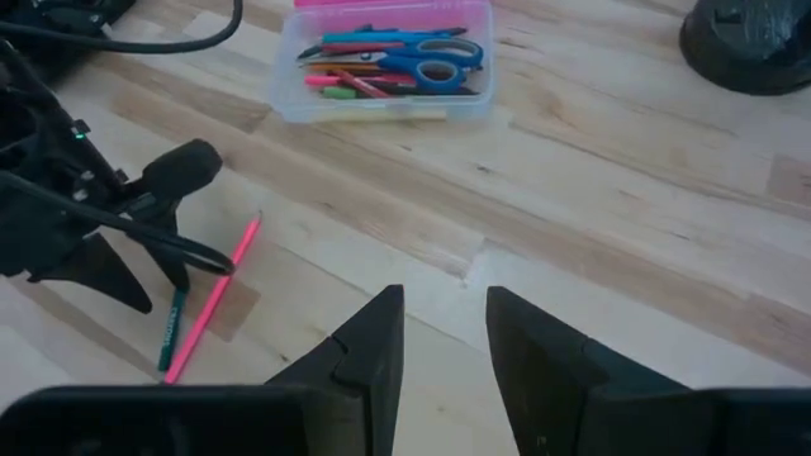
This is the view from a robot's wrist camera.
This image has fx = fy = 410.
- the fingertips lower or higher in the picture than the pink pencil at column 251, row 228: lower
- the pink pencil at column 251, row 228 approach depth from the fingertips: 256 millimeters
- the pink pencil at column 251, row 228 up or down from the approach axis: down
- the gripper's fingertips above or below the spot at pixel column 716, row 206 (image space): below
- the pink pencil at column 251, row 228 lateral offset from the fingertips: 152 millimeters left
